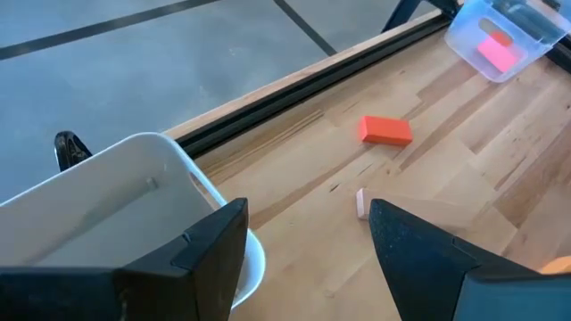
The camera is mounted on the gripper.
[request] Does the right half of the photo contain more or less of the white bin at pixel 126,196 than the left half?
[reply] Less.
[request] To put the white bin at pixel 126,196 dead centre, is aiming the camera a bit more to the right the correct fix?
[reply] No.
